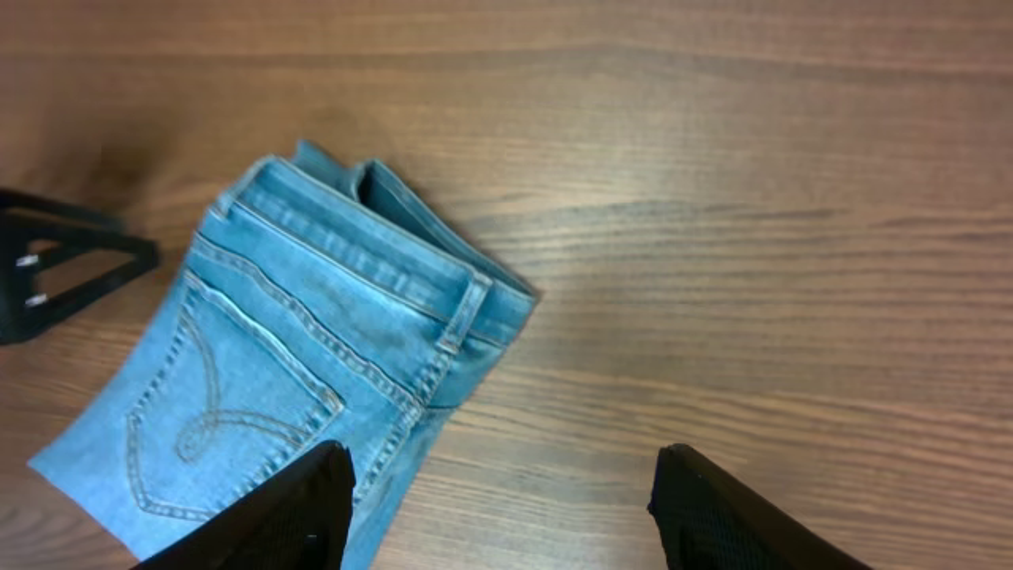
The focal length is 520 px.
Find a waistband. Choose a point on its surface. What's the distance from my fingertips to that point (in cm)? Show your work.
Where the fingertips would meet: at (500, 471), depth: about 9.5 cm
Waistband: at (396, 246), depth: about 33.8 cm
Forward = object depth - fingertip depth = 33.8 - 9.5 = 24.3 cm
Right of the fingertips: about -6.9 cm
Down from the fingertips: about -5.9 cm
Total distance = sqrt(forward^2 + right^2 + down^2) = sqrt(24.3^2 + (-6.9)^2 + (-5.9)^2) = 25.9 cm
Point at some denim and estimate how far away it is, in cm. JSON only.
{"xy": [339, 319], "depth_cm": 35.2}
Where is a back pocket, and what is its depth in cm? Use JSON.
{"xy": [233, 406], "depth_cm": 37.3}
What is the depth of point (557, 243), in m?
0.350
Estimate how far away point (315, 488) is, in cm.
7.9
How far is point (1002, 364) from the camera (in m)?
0.310
